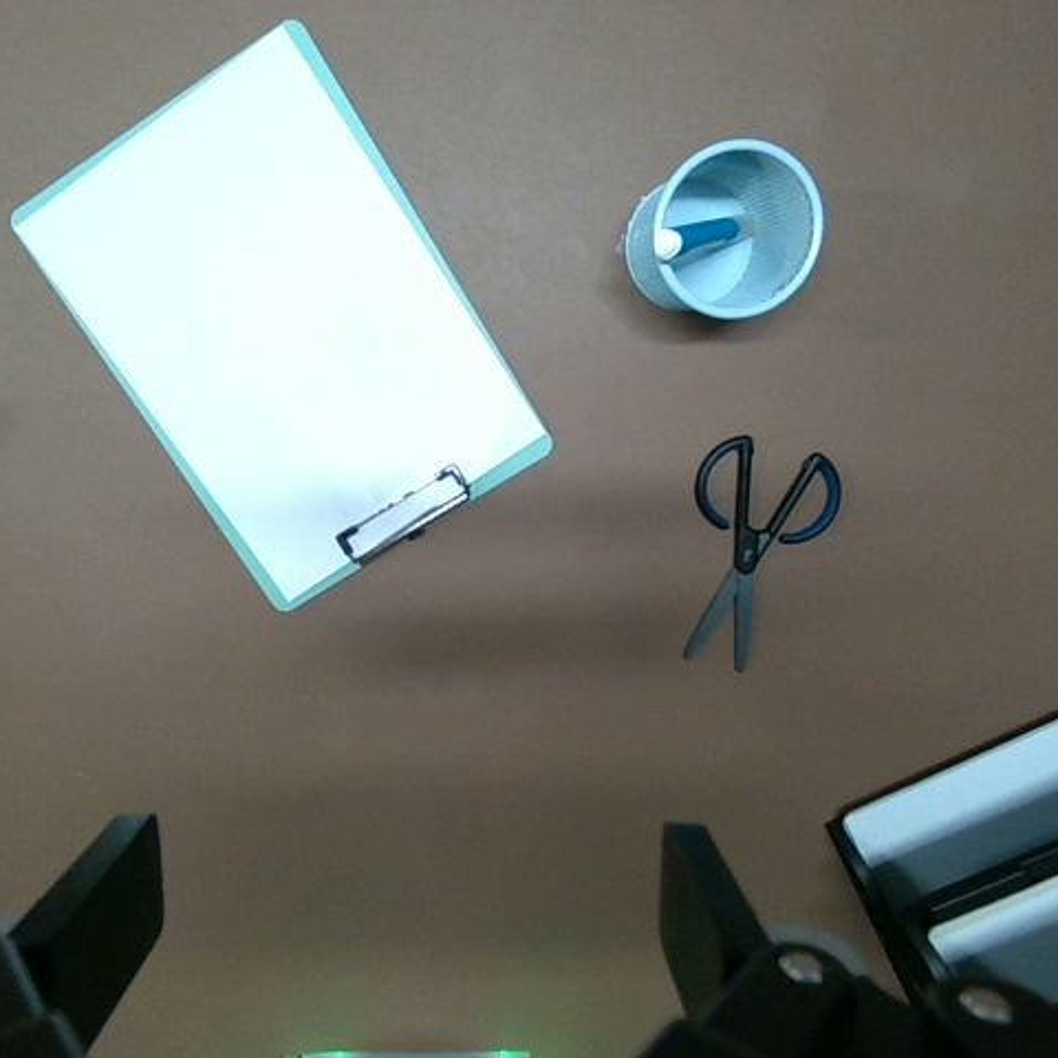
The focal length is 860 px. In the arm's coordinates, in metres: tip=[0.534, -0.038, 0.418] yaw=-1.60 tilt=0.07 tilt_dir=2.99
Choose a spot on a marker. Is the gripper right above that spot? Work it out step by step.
Marker: pixel (710, 232)
Spot straight below the gripper: (458, 505)
Offset right in the image: about 0.142 m
Offset up in the image: about 0.163 m
Image right, in the arm's axes = (cos(yaw), sin(yaw)) = (cos(-1.60), sin(-1.60)) = (-0.029, -1.000)
Image up, in the arm's axes = (-sin(yaw), cos(yaw)) = (1.000, -0.029)
Move = offset right * image right + offset up * image up = 0.142 * (-0.029, -1.000) + 0.163 * (1.000, -0.029) = (0.159, -0.147) m
Goal = tip + move = (0.534, -0.038) + (0.159, -0.147) = (0.693, -0.185) m
Distance to move = sqrt(0.159^2 + (-0.147)^2) = 0.217 m
Lined up (within 0.02 m)? 0.217 >= 0.02, so no
